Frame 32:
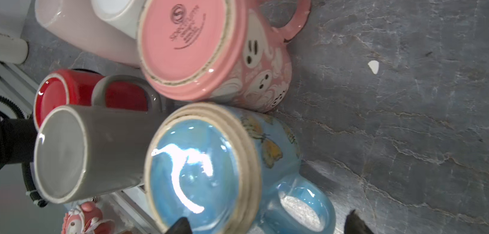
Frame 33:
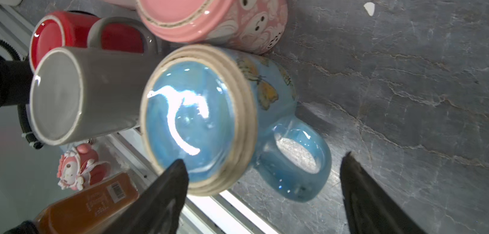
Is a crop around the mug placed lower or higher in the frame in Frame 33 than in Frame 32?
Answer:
higher
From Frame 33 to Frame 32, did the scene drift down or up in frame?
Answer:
down
